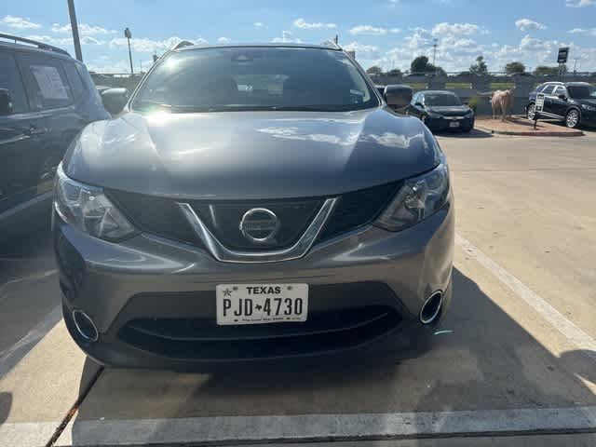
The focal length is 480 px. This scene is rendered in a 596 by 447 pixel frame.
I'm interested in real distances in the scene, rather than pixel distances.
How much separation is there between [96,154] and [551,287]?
9.50 feet

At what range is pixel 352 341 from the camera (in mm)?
1861

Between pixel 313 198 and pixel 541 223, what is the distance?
3750mm

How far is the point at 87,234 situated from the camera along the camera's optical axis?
181 cm

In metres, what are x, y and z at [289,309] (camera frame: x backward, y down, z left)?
(-1.77, 0.32, 0.03)

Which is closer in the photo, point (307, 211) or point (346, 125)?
point (307, 211)

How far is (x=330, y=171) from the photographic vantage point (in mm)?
1812

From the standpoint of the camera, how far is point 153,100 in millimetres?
2836

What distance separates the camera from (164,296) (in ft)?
5.66

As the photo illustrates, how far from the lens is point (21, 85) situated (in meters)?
4.14

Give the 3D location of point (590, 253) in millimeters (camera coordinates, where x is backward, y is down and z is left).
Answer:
(-3850, 241, -2336)

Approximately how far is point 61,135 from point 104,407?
324 centimetres

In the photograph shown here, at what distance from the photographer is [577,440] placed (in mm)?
1828

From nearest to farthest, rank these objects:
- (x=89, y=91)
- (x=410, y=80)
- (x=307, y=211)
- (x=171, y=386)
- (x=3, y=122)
1. (x=307, y=211)
2. (x=171, y=386)
3. (x=3, y=122)
4. (x=89, y=91)
5. (x=410, y=80)

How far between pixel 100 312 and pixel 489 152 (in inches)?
404

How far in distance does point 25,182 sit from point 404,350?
3.51m

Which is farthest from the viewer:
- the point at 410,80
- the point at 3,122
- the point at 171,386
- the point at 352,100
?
the point at 410,80

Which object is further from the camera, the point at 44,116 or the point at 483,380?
the point at 44,116

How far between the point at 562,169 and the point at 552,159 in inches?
52.9

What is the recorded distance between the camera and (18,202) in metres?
3.92

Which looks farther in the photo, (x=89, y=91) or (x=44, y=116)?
(x=89, y=91)

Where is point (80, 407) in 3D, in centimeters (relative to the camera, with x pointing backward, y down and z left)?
(-204, 78, 92)

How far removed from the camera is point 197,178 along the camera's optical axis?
176cm
